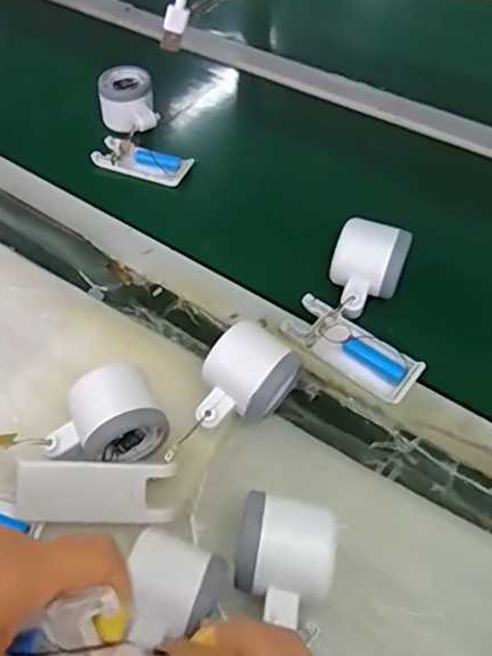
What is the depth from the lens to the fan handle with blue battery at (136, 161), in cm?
67.7
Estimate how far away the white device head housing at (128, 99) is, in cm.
70.7
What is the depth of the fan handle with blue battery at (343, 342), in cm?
49.6
